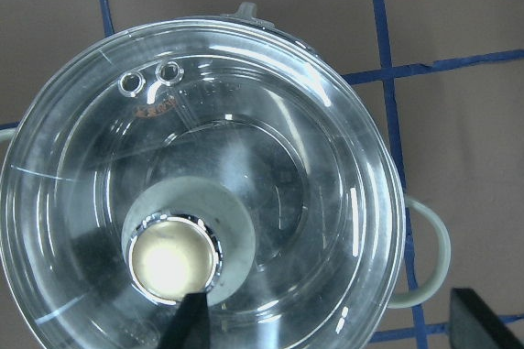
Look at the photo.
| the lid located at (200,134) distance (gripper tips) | 21.2 cm |
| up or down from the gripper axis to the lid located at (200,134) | up |
